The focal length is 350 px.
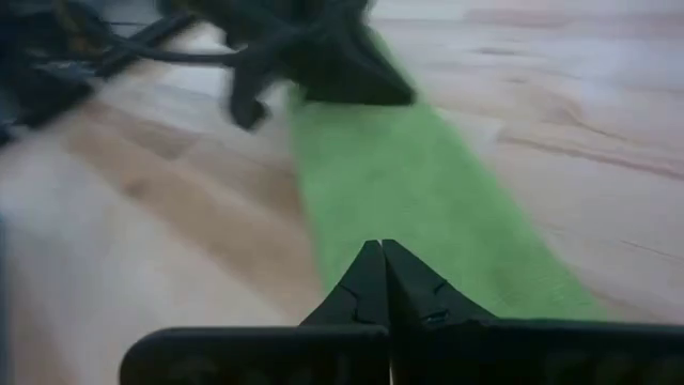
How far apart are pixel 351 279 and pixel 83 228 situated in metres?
0.29

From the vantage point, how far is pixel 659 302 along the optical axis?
13.7 centimetres

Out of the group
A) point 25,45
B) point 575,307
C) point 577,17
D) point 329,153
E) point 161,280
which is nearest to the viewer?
point 575,307

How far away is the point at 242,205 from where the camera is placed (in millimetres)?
241

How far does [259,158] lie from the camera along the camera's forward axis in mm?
272

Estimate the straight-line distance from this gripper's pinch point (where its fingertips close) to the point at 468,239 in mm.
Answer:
84

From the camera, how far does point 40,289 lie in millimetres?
240

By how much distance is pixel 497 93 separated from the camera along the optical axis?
0.809 feet

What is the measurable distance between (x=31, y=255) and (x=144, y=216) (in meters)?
0.10

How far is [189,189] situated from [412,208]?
0.572ft

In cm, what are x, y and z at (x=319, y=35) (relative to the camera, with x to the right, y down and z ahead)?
(-1.5, -10.6, 23.1)

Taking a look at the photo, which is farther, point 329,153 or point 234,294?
point 329,153

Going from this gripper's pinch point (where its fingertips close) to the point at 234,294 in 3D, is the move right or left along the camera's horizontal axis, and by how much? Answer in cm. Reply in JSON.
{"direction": "left", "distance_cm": 7.1}

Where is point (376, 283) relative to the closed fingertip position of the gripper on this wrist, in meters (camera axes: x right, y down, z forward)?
(-0.003, 0.001, -0.033)

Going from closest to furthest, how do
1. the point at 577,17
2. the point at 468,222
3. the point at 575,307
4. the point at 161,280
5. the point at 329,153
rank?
the point at 575,307
the point at 468,222
the point at 161,280
the point at 329,153
the point at 577,17

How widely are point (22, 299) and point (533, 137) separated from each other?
35.5 cm

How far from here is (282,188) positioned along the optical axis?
0.24 metres

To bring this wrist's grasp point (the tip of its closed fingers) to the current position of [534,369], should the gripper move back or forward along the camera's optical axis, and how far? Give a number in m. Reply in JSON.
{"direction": "back", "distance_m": 0.073}

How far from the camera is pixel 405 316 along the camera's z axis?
75 millimetres

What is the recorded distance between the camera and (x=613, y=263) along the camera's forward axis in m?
0.15

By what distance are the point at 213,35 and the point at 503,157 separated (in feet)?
1.49

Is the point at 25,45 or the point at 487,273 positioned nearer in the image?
the point at 487,273

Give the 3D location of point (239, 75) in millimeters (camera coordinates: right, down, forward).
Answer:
(-58, -67, 197)

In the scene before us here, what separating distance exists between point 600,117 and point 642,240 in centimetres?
8.8

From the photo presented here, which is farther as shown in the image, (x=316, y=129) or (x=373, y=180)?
(x=316, y=129)

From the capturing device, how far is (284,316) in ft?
0.58

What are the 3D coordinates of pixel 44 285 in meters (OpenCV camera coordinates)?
(-0.209, 0.064, 0.242)
